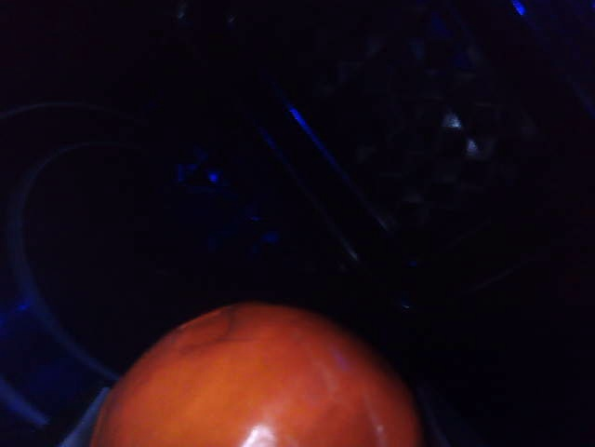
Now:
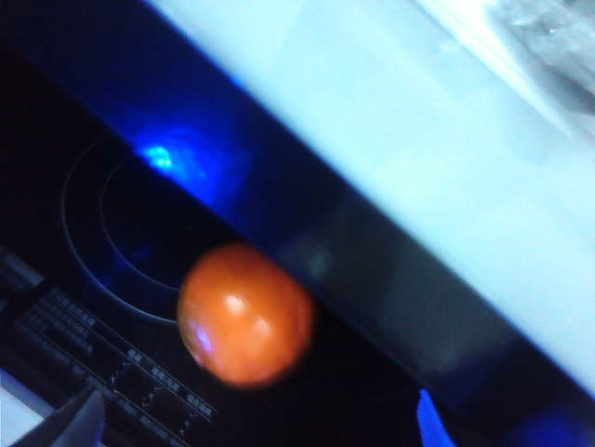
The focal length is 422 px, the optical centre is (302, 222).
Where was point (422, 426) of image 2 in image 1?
on the gripper
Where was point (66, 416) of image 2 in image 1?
on the gripper
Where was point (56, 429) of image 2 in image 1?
on the gripper
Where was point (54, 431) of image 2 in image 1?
on the gripper
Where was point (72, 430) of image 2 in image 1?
on the gripper
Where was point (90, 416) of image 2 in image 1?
on the gripper
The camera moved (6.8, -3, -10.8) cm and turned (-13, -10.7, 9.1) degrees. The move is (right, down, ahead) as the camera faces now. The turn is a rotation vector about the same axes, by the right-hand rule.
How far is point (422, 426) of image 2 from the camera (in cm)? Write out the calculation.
Match in image 1: it moves with the camera, so can't triangulate
Estimated depth ≈ 9.5 cm
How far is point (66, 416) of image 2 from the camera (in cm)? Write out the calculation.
Match in image 1: it moves with the camera, so can't triangulate
Estimated depth ≈ 8.0 cm
